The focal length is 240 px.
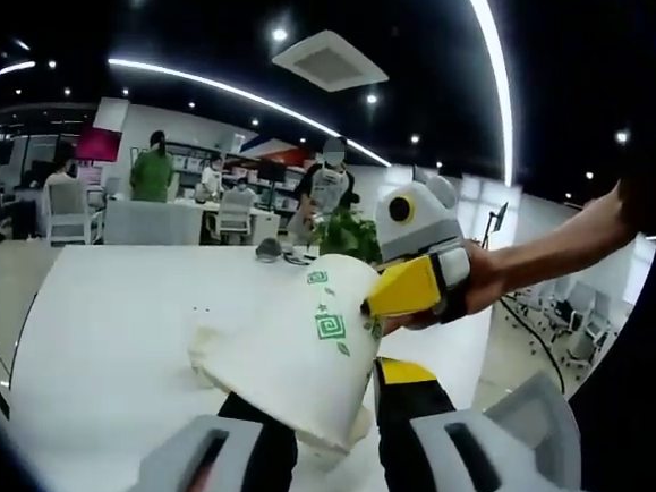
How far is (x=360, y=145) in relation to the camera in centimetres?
492.0

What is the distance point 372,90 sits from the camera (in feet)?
9.448

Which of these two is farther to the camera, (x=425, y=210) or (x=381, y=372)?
(x=425, y=210)

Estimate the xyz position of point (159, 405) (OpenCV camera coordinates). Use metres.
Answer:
(-0.254, 0.234, 0.229)

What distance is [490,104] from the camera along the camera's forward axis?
228.7 cm

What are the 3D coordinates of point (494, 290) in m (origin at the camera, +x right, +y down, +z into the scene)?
(0.189, 0.050, 0.221)

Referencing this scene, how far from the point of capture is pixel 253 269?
0.942 meters

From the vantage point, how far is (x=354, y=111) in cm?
363.3

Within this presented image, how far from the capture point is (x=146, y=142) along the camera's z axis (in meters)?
2.874

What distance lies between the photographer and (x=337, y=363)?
0.081 m

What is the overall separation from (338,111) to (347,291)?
14.127 feet

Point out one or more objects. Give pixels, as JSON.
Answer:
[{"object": "white table", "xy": [101, 317]}]

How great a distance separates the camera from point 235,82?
9.225 feet

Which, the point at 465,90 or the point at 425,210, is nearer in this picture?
the point at 425,210

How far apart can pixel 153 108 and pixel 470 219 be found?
6569 mm

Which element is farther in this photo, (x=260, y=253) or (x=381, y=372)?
(x=260, y=253)

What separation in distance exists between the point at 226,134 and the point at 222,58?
1989 millimetres

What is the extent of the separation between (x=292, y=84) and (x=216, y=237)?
246.0cm
